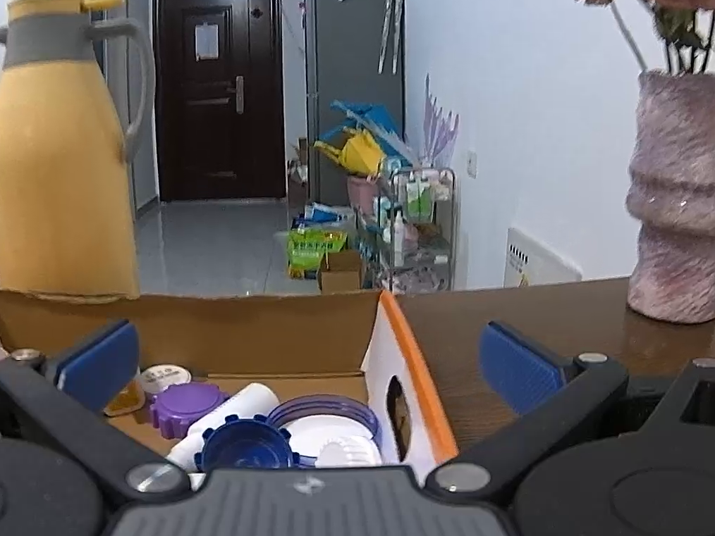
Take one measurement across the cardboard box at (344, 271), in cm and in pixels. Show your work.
True span ≈ 17.9 cm
Edge pixels: (319, 271), (362, 271)
Span in the image = 362 - 319 = 43 px
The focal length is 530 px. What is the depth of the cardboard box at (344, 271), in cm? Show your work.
Distance = focal length * true span / span in the image = 530 * 17.9 / 43 = 220.6 cm
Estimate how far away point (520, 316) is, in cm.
47.8
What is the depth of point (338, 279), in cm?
211.4
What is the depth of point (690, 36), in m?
0.356
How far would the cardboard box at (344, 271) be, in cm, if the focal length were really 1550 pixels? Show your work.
Distance = focal length * true span / span in the image = 1550 * 17.9 / 43 = 645.2 cm
